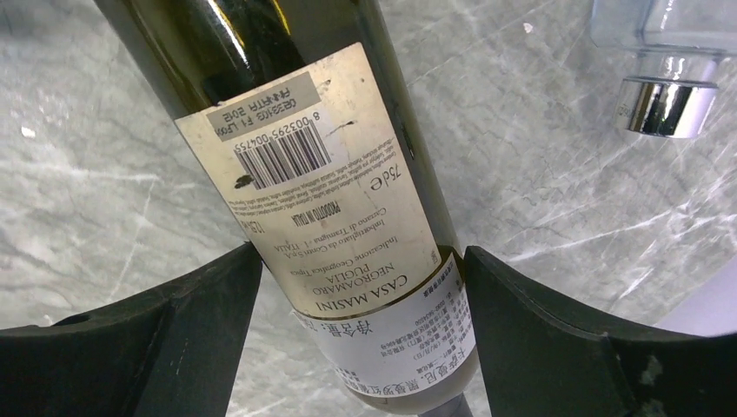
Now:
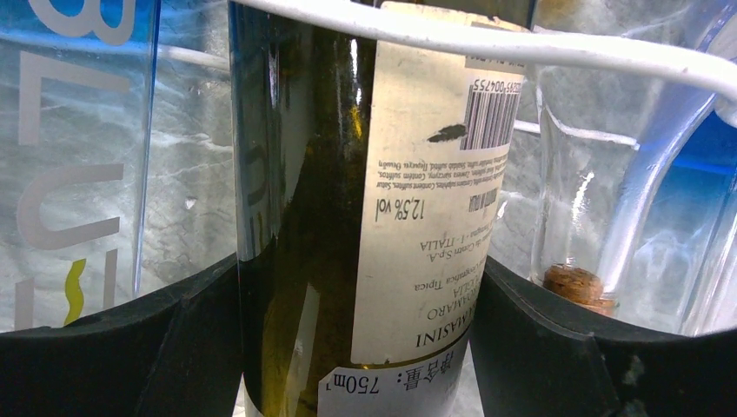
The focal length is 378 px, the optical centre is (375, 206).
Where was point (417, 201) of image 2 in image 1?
moved
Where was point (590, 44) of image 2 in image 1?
out of view
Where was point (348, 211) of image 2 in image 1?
moved
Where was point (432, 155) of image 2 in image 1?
moved
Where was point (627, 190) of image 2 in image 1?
out of view
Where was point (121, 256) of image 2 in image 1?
out of view
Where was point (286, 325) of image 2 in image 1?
moved
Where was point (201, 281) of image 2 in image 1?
on the gripper
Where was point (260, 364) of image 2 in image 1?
moved
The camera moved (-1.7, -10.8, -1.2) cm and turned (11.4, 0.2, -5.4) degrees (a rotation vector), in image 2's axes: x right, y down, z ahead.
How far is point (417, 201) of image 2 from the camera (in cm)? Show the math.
Same point in image 1: it moved, so can't triangulate
Estimated depth ≈ 7.8 cm
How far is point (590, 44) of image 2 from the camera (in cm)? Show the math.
Same point in image 1: out of view, so can't triangulate
Estimated depth ≈ 5.3 cm
